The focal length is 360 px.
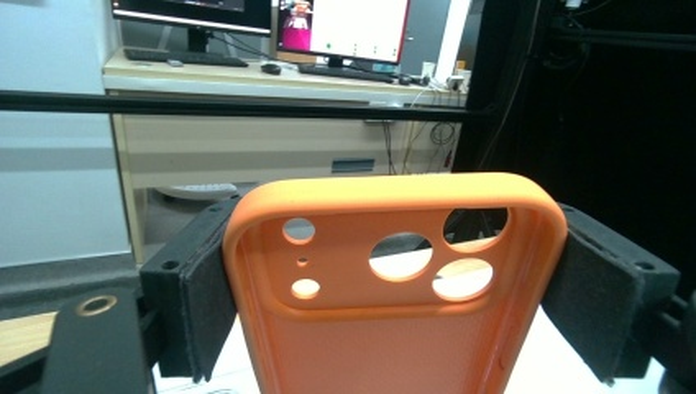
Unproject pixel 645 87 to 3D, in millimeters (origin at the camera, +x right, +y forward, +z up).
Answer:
(978, 1164, 359)

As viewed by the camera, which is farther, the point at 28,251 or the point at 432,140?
the point at 432,140

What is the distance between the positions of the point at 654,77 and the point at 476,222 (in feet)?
2.627

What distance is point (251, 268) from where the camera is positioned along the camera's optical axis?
0.079 metres

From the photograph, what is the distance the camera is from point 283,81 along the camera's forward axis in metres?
1.354

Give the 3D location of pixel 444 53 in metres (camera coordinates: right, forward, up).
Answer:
(0.855, 3.195, 1.292)

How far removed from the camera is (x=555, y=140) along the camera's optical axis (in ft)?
4.900

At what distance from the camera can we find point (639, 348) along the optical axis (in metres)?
0.064

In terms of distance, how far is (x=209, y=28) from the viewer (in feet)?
5.019

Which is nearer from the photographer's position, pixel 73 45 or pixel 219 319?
pixel 219 319

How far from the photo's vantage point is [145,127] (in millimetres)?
1230

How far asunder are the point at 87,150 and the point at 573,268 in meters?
1.418

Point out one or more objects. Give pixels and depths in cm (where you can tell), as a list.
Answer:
- desk (271,123)
- monitor (345,28): 171.0 cm

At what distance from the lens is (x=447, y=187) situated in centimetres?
6.8

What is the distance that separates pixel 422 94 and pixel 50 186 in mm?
1461

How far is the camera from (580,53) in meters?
1.329

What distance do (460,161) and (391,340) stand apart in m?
1.530

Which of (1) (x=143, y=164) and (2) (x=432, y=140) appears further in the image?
(2) (x=432, y=140)
